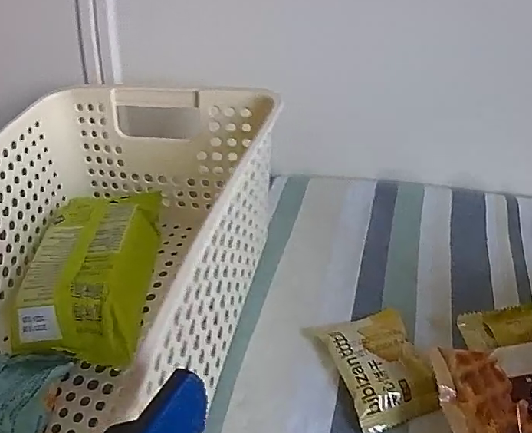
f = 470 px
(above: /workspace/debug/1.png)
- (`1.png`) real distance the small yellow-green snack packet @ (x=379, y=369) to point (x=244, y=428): 0.076 meters
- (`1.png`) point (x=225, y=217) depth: 0.205 meters
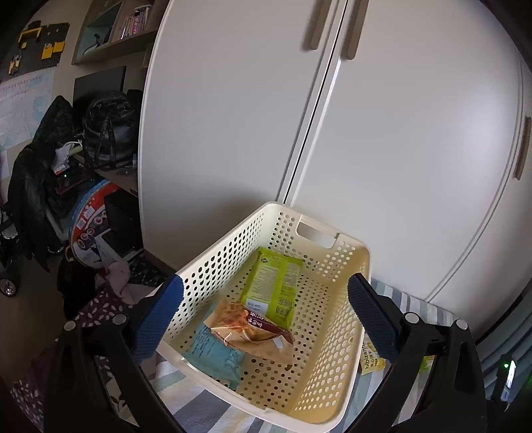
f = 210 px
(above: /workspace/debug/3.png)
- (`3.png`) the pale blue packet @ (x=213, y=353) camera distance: 0.179 meters
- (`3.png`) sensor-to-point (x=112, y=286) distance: 0.547 meters
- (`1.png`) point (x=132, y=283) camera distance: 0.279 meters
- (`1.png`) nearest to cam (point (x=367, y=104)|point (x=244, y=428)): Point (x=244, y=428)
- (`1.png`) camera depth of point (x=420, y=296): 0.282 meters
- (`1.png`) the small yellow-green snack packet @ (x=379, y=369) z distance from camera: 0.229 meters
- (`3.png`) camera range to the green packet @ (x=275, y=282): 0.280 meters
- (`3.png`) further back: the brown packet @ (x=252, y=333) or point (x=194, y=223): Point (x=194, y=223)
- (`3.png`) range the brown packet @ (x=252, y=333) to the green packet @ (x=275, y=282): 0.098 meters
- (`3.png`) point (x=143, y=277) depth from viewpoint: 0.642 meters
